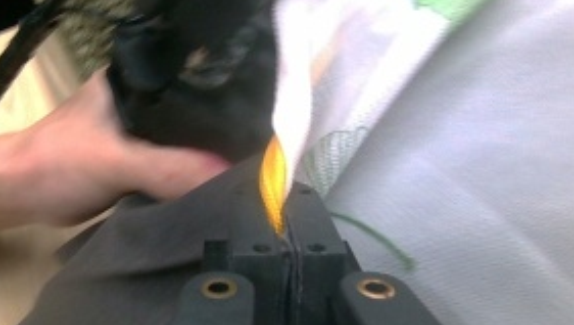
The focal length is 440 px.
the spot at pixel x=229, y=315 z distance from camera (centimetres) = 6.3
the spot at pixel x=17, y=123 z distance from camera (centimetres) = 34.4
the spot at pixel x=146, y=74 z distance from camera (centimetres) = 14.7
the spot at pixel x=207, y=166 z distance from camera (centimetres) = 16.0
